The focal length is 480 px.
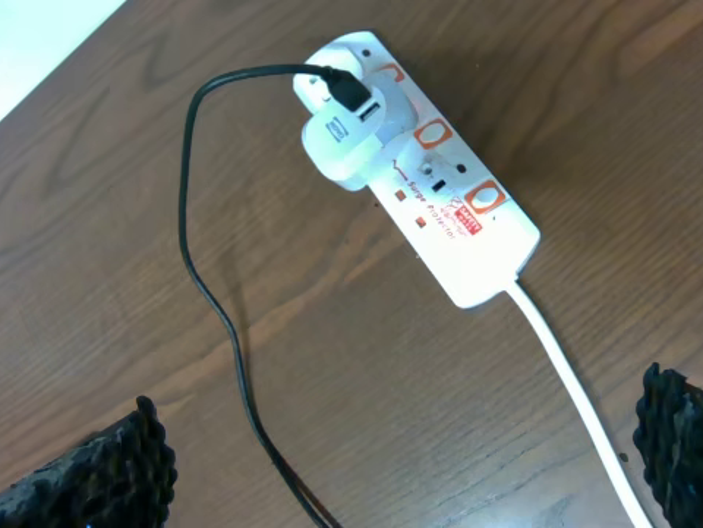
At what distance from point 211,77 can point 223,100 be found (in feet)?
0.087

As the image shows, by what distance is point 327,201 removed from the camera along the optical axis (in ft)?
1.137

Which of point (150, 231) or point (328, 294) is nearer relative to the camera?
point (328, 294)

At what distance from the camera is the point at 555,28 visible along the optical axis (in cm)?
30.6

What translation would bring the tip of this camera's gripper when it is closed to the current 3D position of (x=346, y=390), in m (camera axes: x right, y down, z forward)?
(-0.010, 0.050, 0.225)

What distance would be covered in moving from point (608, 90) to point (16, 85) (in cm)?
51.9

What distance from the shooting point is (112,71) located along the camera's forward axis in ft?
1.468

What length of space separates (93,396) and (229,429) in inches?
5.13

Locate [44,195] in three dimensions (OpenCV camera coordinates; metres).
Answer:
(-0.280, -0.062, 0.453)

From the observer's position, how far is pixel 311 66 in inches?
9.49

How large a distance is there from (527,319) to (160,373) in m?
0.276

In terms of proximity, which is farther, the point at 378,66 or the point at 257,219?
the point at 257,219

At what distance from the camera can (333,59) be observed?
32.6cm

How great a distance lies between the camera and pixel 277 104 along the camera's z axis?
1.233 ft

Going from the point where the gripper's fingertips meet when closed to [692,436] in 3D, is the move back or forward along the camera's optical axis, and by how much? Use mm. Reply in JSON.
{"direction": "back", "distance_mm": 20}

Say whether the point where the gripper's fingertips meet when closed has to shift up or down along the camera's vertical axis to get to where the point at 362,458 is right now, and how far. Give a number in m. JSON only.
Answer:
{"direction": "down", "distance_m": 0.092}

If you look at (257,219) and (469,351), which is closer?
(469,351)

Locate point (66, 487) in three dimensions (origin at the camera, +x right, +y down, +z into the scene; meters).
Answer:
(-0.040, 0.032, 0.071)

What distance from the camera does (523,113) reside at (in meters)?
0.305

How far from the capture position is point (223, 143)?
389 mm

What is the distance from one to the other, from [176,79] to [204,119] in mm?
52

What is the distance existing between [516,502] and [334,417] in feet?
0.406

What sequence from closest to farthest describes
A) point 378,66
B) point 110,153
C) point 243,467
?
point 378,66 < point 243,467 < point 110,153

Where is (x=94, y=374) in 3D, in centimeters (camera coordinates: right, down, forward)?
(-20.7, 9.0, 40.0)

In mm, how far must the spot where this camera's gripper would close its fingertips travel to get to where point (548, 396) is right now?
214

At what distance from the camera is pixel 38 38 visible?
1.471 feet

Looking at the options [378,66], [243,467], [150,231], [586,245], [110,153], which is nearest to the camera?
[586,245]
